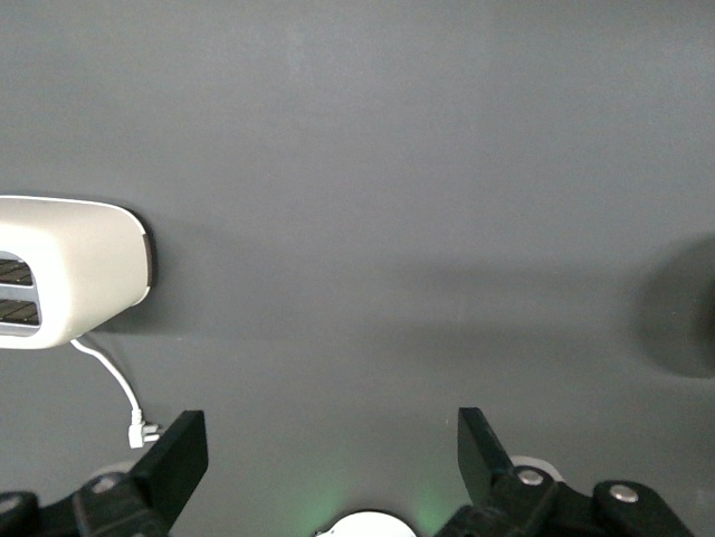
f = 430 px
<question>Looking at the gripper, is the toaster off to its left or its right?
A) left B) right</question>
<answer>A)</answer>
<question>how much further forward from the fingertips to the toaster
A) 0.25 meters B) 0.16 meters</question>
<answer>A)</answer>
